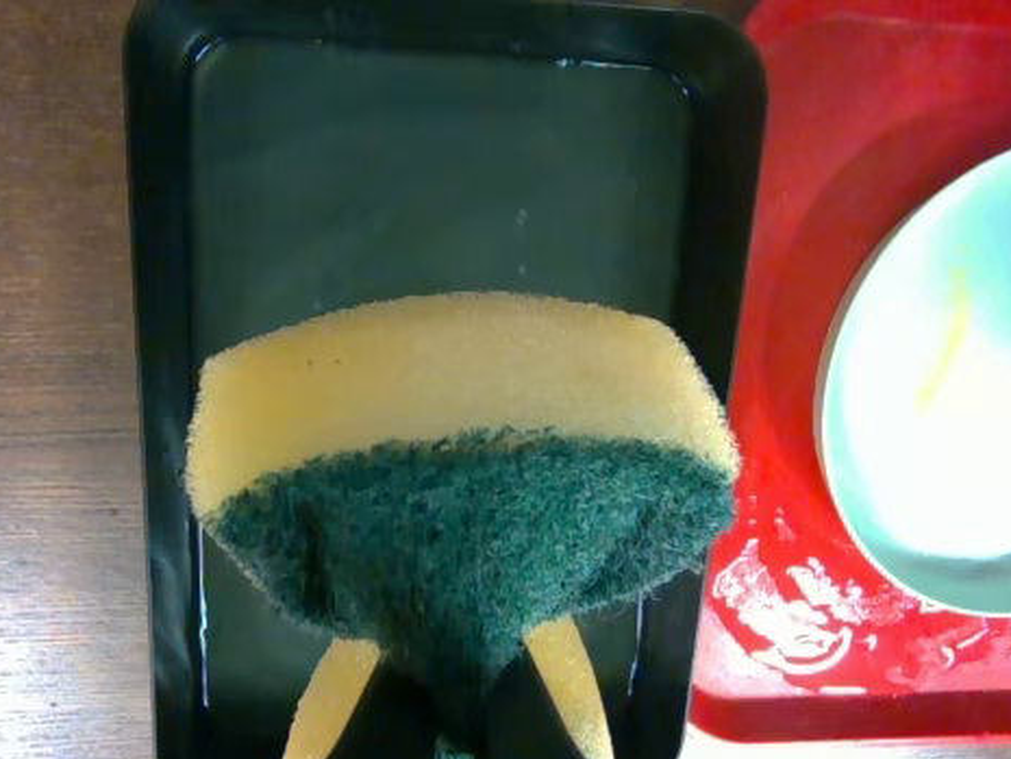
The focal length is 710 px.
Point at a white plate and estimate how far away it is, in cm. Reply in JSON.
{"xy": [990, 379], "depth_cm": 28.3}
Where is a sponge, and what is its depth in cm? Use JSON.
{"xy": [464, 464], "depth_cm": 6.3}
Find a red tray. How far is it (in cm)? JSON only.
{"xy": [918, 90], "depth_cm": 25.8}
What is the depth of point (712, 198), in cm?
24.3
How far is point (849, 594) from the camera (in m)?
0.300
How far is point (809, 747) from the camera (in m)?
0.304
